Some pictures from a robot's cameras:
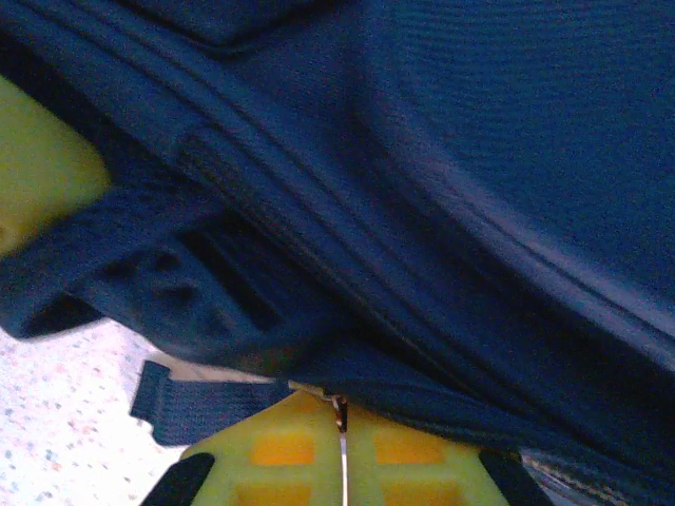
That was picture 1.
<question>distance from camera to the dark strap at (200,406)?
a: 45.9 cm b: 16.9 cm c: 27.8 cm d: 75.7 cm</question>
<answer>b: 16.9 cm</answer>
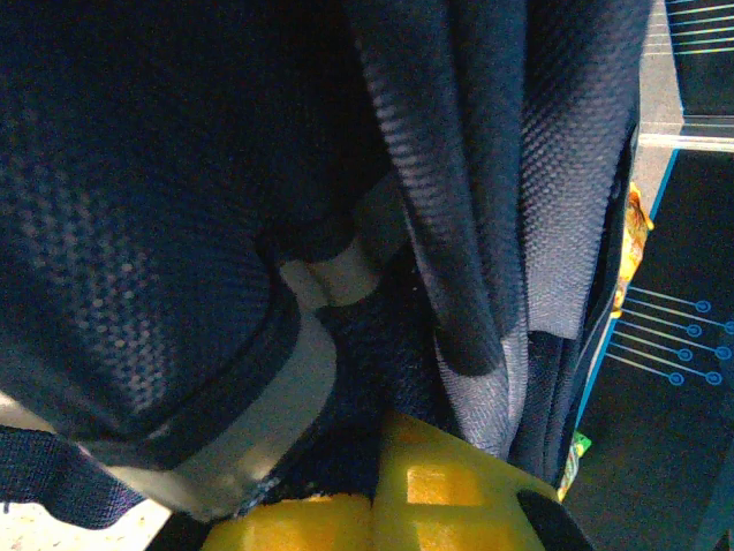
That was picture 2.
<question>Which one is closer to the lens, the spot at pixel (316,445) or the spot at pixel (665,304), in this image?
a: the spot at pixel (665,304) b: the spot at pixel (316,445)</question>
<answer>b: the spot at pixel (316,445)</answer>
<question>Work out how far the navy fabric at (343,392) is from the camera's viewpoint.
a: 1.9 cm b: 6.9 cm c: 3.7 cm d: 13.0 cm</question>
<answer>b: 6.9 cm</answer>
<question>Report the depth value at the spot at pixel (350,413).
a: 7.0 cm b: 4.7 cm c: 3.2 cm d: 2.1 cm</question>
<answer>a: 7.0 cm</answer>
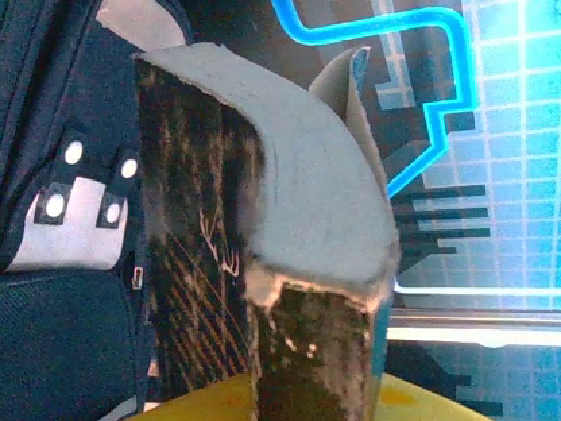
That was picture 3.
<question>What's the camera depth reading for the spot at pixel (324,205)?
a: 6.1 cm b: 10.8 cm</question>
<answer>a: 6.1 cm</answer>
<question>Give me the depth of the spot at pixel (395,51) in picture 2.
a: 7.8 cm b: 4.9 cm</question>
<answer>b: 4.9 cm</answer>
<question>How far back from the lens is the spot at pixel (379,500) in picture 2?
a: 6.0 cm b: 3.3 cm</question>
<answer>a: 6.0 cm</answer>
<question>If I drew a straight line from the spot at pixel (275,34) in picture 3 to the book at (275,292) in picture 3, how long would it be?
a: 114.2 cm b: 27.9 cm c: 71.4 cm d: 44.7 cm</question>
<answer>d: 44.7 cm</answer>
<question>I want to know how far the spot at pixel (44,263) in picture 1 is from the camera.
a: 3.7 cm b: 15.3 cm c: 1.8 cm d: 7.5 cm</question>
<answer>d: 7.5 cm</answer>
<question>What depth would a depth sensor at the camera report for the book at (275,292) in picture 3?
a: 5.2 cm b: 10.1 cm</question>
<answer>a: 5.2 cm</answer>
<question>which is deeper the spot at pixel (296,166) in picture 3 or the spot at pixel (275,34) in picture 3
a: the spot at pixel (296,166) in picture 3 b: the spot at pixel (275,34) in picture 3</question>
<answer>b: the spot at pixel (275,34) in picture 3</answer>
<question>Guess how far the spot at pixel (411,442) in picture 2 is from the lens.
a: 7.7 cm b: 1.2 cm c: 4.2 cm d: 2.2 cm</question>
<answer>a: 7.7 cm</answer>
